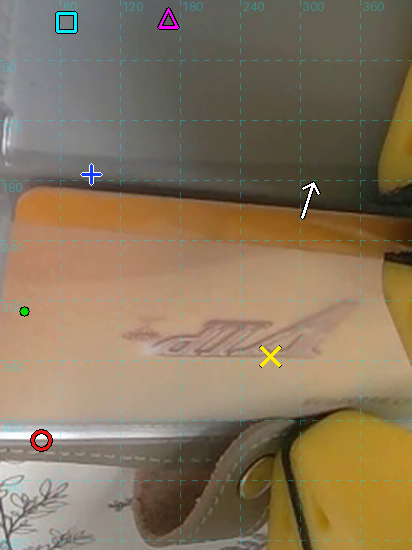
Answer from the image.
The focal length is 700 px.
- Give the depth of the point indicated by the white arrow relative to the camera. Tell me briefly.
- The depth is 92 millimetres.
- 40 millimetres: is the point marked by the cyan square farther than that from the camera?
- yes
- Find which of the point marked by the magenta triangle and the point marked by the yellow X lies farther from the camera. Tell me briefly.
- Looks like the point marked by the yellow X.
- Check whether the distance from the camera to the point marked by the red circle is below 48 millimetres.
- no
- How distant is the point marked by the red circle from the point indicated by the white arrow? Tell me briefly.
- Roughly 64 millimetres.
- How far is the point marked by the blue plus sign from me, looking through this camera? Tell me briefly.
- It's 84 millimetres away.
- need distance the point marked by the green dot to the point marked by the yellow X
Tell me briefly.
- I get 41 millimetres.
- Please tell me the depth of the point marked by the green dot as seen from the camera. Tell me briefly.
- The depth is 96 millimetres.
